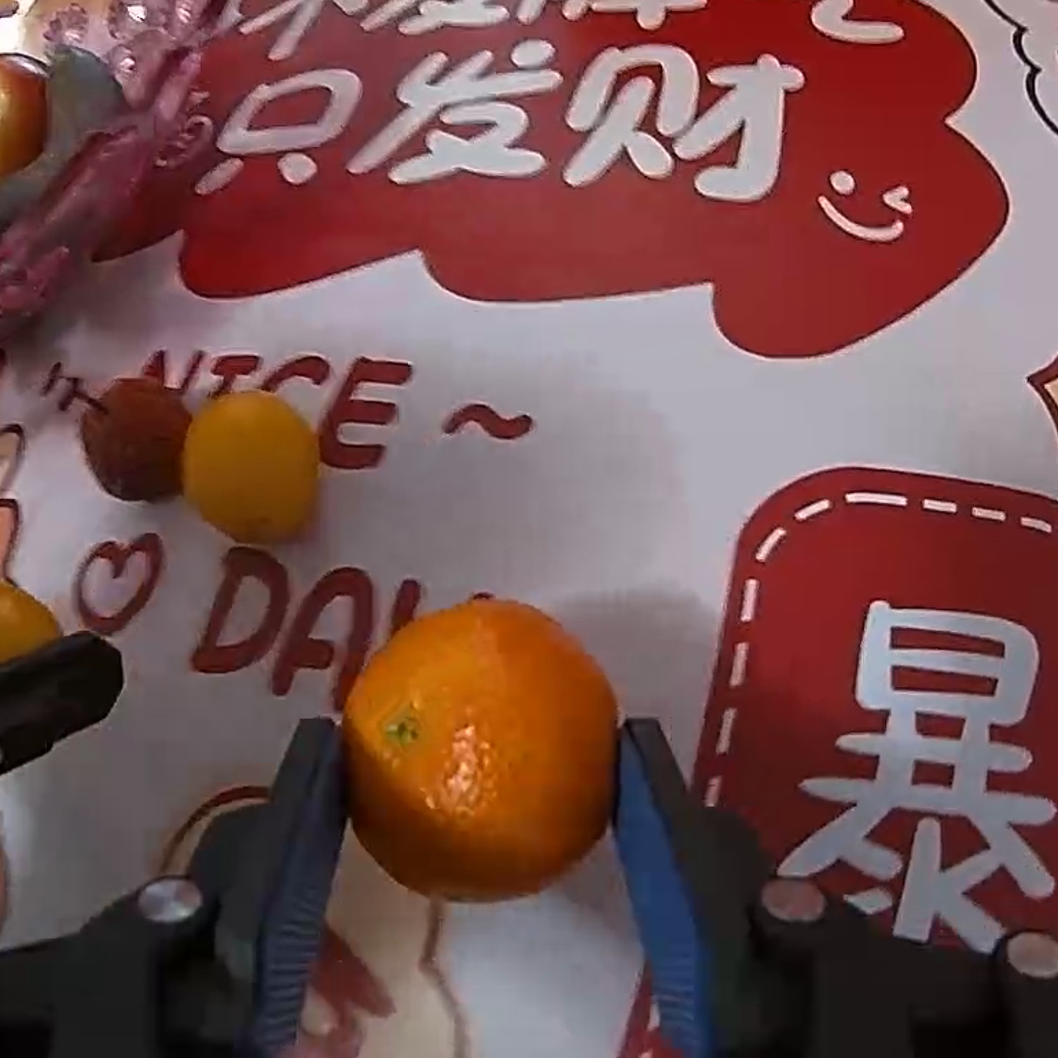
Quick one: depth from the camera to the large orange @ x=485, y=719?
I'd say 110 mm.
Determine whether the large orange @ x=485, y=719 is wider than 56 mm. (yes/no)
No.
